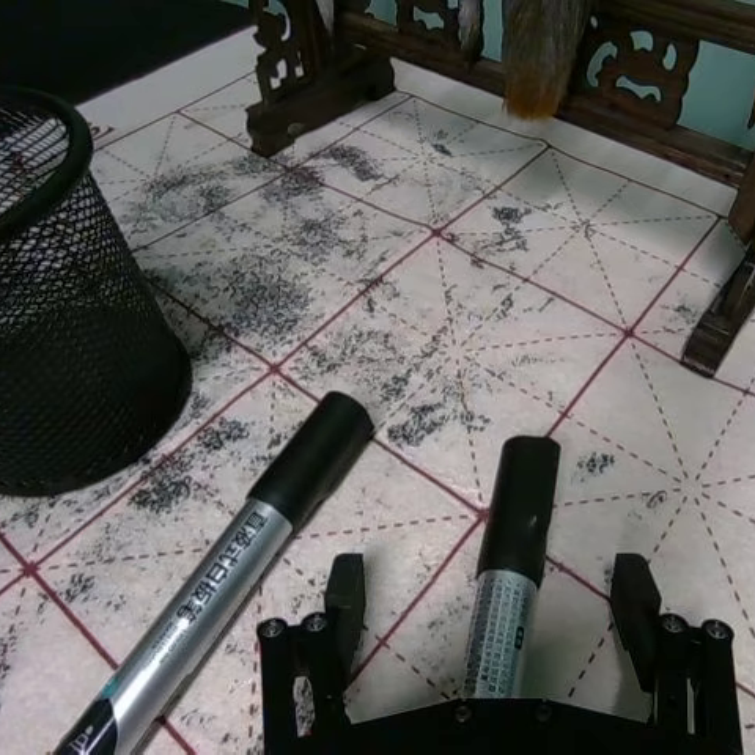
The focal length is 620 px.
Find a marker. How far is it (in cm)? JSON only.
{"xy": [241, 554], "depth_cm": 17.7}
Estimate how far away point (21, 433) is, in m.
0.182
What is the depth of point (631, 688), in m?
0.168
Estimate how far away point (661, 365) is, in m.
0.241
